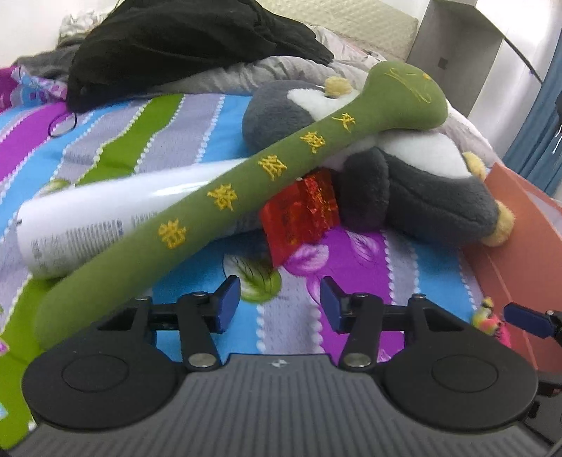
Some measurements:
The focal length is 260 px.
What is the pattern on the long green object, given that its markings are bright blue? The markings on the long green object are yellow rather than blue, and they resemble written characters.
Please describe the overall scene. The photo shows a bed with a colourful striped and floral cover, on which several items have been placed, including a long soft object, a white cylindrical object and a grey and white plush toy. A black fabric item lies farther back on the bed, and part of a reddish-brown object is visible at the right edge. The dark jaws of a gripper appear in the foreground.
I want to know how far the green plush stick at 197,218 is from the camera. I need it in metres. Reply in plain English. The green plush stick at 197,218 has a depth from the camera of 0.142 m.
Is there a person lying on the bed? No, there is no person lying on the bed.
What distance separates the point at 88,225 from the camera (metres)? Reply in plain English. In this image, the depth of the point at 88,225 is roughly 0.129 m.
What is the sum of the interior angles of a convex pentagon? The interior angles of a convex pentagon sum to 540 degrees.
